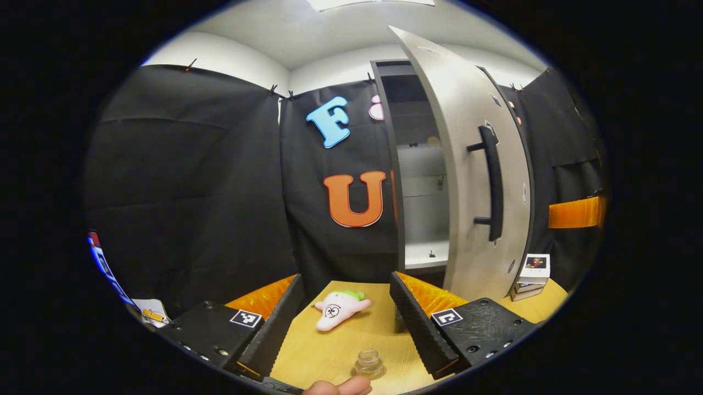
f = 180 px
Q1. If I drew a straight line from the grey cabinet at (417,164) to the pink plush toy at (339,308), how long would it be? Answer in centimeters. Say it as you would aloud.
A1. sixty-two centimetres

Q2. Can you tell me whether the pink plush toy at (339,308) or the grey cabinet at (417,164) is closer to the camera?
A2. the pink plush toy

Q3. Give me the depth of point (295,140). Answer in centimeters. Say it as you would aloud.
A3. eighty-eight centimetres

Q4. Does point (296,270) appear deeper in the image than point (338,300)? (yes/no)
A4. yes

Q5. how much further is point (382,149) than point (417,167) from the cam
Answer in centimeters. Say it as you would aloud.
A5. twenty-two centimetres

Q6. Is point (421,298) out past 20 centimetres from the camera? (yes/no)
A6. no

